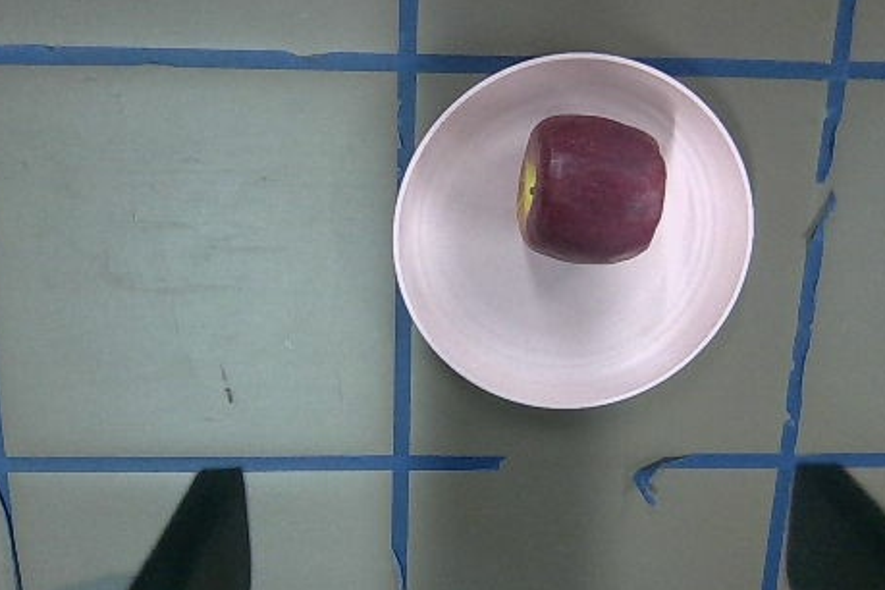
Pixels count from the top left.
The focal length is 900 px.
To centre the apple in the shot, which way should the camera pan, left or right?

right

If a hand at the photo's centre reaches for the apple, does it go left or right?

right

